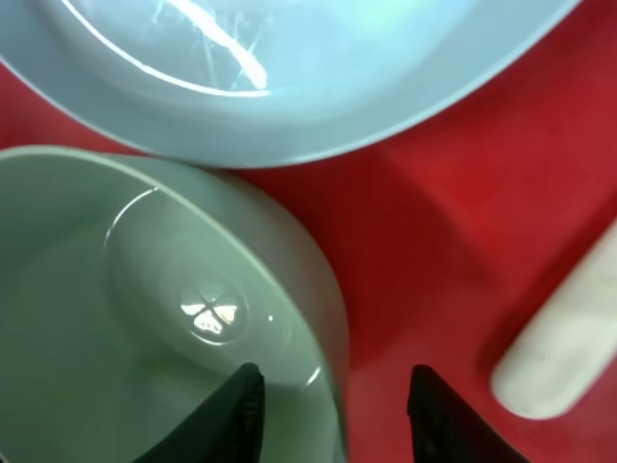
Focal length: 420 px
Who is nearer to the camera, the point at (5, 109) or the point at (414, 108)? Tell me briefly. Answer: Going with the point at (414, 108).
need distance the point at (373, 198) to the point at (230, 157)
(in centimetres) Tell me briefly. Answer: Just about 4.1 cm.
Not the pixel distance, the real one: how far is the point at (345, 118) from the point at (202, 58) (centimetres)? Tell me briefly. Answer: Estimated: 4.7 cm.
distance from the point at (414, 108) to the point at (5, 109) (centimetres)? Tell me briefly. Answer: That's roughly 14.5 cm.
Checking: how far is the point at (202, 58) from my camera right now (centimetres)? Tell me briefly. Answer: The camera is 11.9 cm from the point at (202, 58).
Could you estimate how far the point at (373, 198) is from the camera (centimetres)? Tell me briefly. Answer: 11.7 cm.
